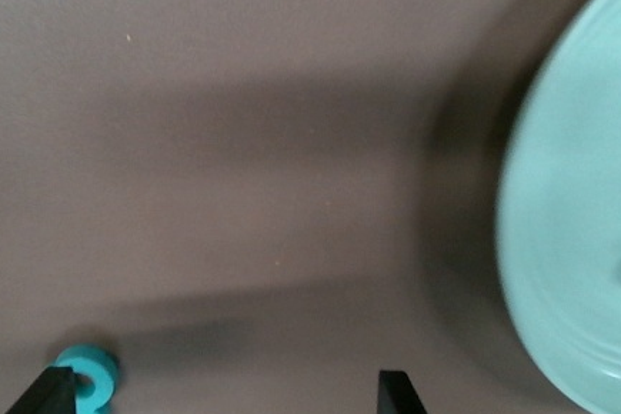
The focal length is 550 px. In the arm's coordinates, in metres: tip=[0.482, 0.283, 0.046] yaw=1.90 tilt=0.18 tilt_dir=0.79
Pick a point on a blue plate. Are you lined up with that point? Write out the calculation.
Blue plate: at (614, 153)
Spot straight below the gripper: (227, 308)
Error right in the image ≈ 0.139 m
Error up in the image ≈ 0.059 m
Image right, in the arm's axes = (cos(yaw), sin(yaw)) = (cos(1.90), sin(1.90)) = (-0.323, 0.946)
Image up, in the arm's axes = (-sin(yaw), cos(yaw)) = (-0.946, -0.323)
Move = error right * image right + error up * image up = 0.139 * (-0.323, 0.946) + 0.059 * (-0.946, -0.323) = (-0.101, 0.112) m
New position = tip + move = (0.482, 0.283) + (-0.101, 0.112) = (0.381, 0.395) m
Distance to move = sqrt((-0.101)^2 + 0.112^2) = 0.151 m
Lined up (within 0.02 m)? 0.151 >= 0.02, so no
